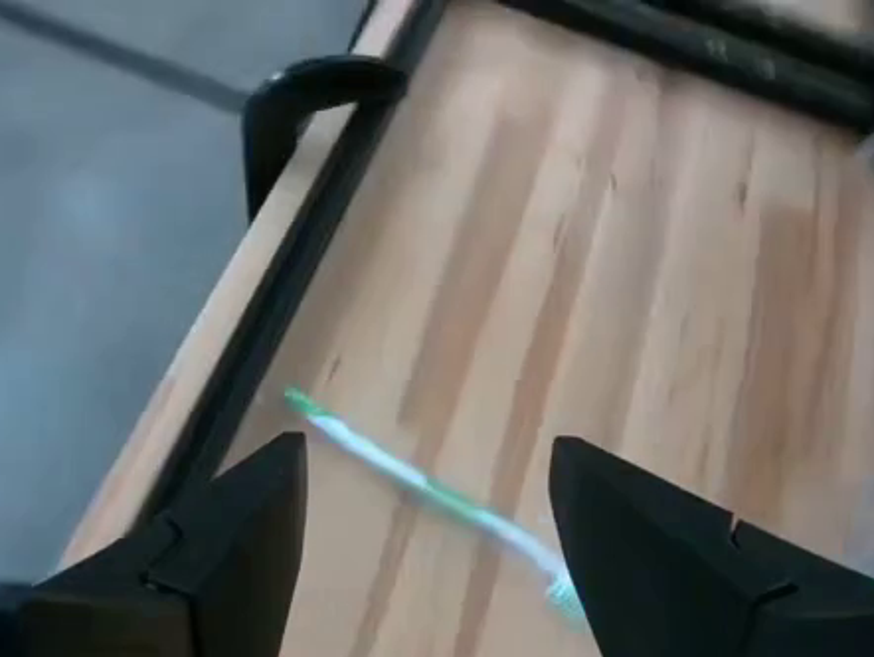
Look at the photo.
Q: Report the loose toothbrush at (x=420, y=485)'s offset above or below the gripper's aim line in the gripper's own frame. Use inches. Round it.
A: You'd move 4 in down.
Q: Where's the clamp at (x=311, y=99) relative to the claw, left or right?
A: Left.
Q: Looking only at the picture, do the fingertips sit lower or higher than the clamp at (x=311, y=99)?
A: The fingertips are lower in the picture.
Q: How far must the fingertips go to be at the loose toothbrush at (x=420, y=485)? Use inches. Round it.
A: Something like 8 in.
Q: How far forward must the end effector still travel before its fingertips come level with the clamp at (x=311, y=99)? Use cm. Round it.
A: Looks like 28 cm.
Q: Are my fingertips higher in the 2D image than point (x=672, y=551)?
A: Yes.
